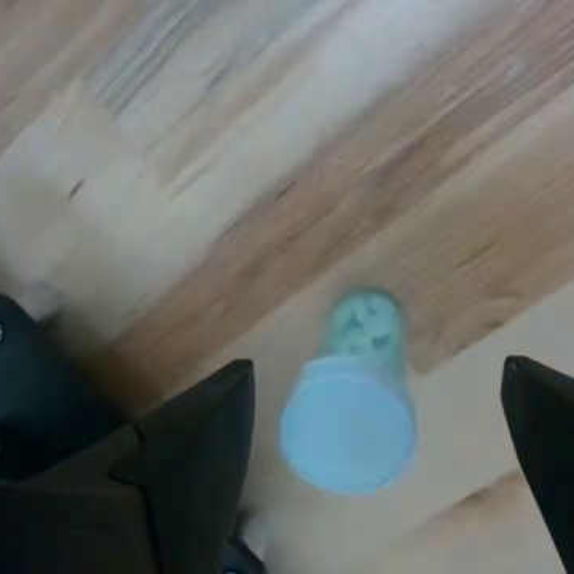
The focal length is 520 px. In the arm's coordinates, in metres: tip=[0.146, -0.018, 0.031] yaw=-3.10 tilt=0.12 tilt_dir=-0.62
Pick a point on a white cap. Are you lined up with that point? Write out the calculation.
White cap: pixel (337, 452)
Spot straight below the gripper: (379, 288)
Error right in the image ~ -0.009 m
Error up in the image ~ -0.019 m
Image right, in the arm's axes = (cos(yaw), sin(yaw)) = (cos(-3.10), sin(-3.10)) = (-0.999, -0.042)
Image up, in the arm's axes = (-sin(yaw), cos(yaw)) = (0.042, -0.999)
Move = error right * image right + error up * image up = -0.009 * (-0.999, -0.042) + (-0.019) * (0.042, -0.999) = (0.008, 0.019) m
Target = tip + move = (0.146, -0.018) + (0.008, 0.019) = (0.154, 0.001) m
Length of the move = sqrt(0.008**2 + 0.019**2) = 0.021 m
Lined up (within 0.02 m)? 0.021 >= 0.02, so no
